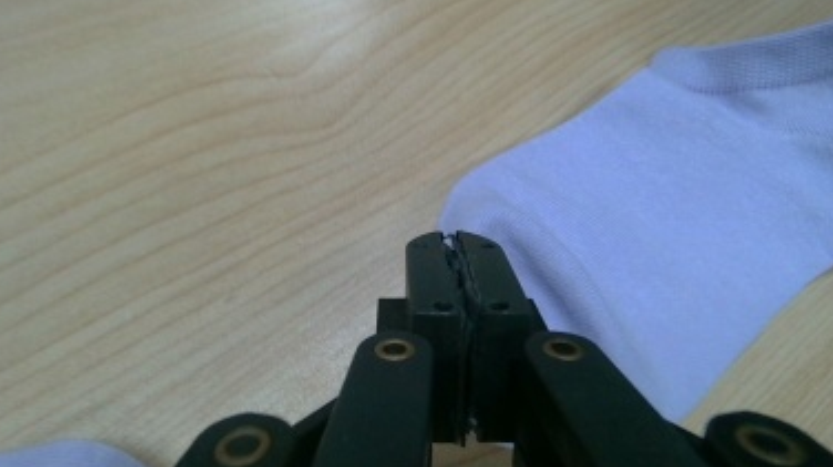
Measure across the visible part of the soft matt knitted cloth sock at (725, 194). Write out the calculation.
Physical size ≈ 8.5 cm
Edge pixels: (622, 84), (807, 281)
Apparent size = sqrt((807 - 622)^2 + (281 - 84)^2) = 270 px
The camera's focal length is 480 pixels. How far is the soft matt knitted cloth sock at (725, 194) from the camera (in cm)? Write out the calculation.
Depth = focal length * physical size / apparent size = 480 * 8.5 / 270 = 15.1 cm
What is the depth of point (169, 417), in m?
0.111
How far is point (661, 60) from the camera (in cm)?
17.9
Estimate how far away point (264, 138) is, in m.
0.150
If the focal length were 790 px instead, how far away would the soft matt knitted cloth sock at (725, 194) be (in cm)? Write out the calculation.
Depth = focal length * physical size / apparent size = 790 * 8.5 / 270 = 24.9 cm
